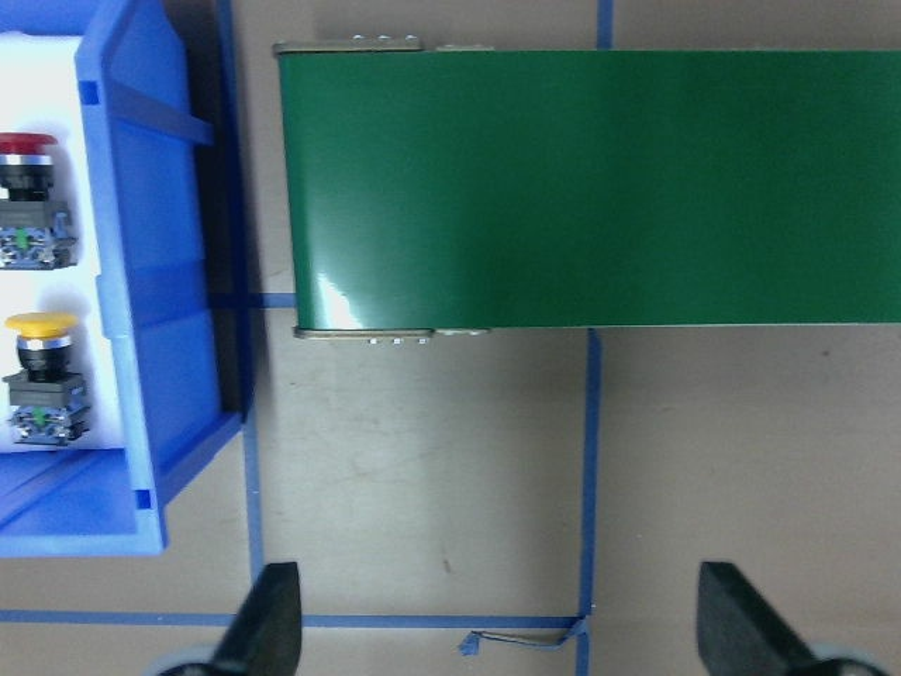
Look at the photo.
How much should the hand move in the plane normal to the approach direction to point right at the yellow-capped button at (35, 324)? 26.2 centimeters to the left, 4.1 centimeters up.
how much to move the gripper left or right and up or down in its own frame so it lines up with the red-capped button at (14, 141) 25.8 centimeters to the left, 14.4 centimeters up.
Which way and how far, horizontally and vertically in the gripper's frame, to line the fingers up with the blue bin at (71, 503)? 22.4 centimeters to the left, 5.4 centimeters down.
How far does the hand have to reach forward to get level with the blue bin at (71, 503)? Approx. 19.1 centimeters.
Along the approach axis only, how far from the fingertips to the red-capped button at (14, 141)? Approx. 21.6 centimeters.
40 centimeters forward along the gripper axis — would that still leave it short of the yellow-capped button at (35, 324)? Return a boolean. False
